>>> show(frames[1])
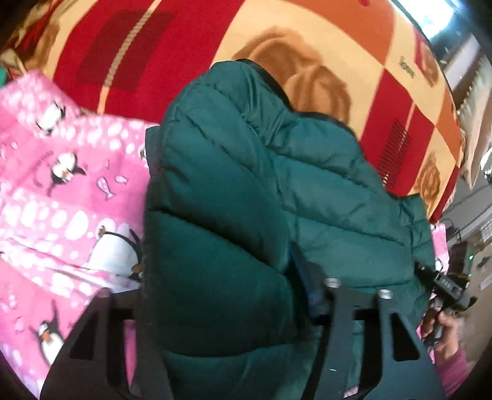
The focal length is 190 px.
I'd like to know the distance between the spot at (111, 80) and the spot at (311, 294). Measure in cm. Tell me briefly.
approx 30.2 centimetres
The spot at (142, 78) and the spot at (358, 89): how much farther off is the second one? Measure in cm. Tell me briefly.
About 4.7 centimetres further away.
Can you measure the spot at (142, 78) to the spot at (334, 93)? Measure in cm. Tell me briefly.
~26.9 centimetres
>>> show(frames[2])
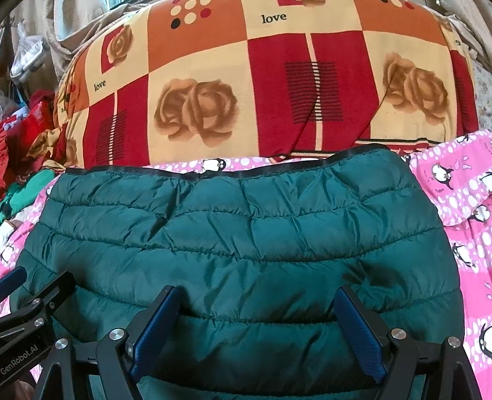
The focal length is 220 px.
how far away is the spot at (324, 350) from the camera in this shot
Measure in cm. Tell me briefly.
Close to 8.6 centimetres.
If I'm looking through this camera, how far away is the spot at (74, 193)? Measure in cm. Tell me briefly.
Approximately 21.2 centimetres.
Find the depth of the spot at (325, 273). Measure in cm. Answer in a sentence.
The camera is 12.4 centimetres from the spot at (325, 273).
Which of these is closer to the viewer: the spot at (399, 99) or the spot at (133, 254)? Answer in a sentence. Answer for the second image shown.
The closer one is the spot at (133, 254).
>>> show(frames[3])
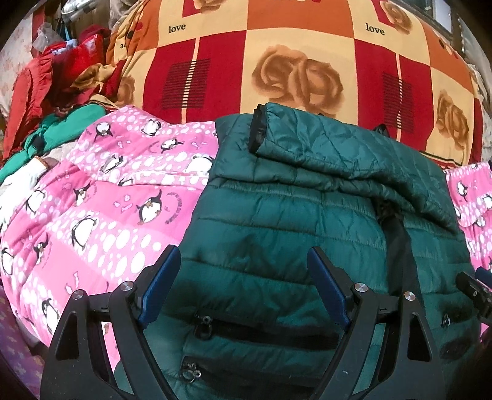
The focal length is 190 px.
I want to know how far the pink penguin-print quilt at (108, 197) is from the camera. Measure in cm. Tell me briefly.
Roughly 24.1 centimetres from the viewpoint.
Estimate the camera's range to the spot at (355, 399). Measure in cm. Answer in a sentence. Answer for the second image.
I'd estimate 6.3 centimetres.
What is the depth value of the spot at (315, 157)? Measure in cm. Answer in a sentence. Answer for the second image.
I'd estimate 39.6 centimetres.
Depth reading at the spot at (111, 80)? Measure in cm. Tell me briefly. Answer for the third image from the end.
Depth: 16.8 centimetres.
